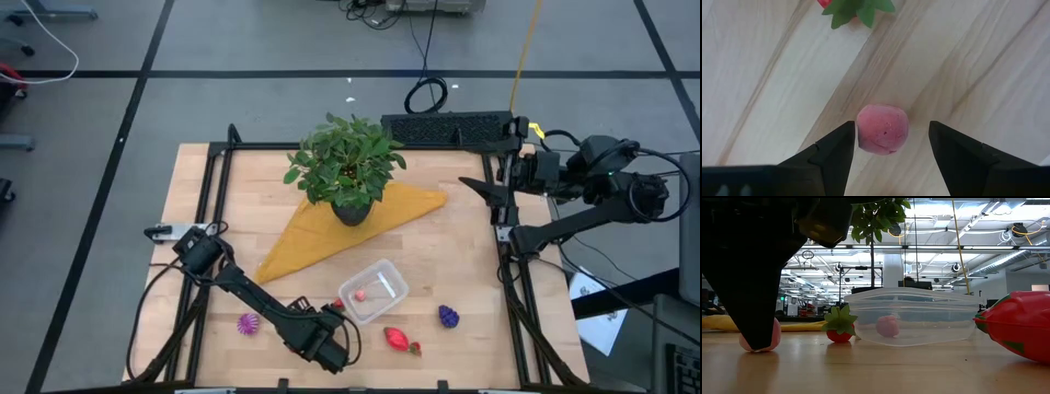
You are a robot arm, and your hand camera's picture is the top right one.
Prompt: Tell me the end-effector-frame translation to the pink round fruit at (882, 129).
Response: To get to the pink round fruit at (882, 129): 0.3in to the left, 0.2in up and 0.4in back.

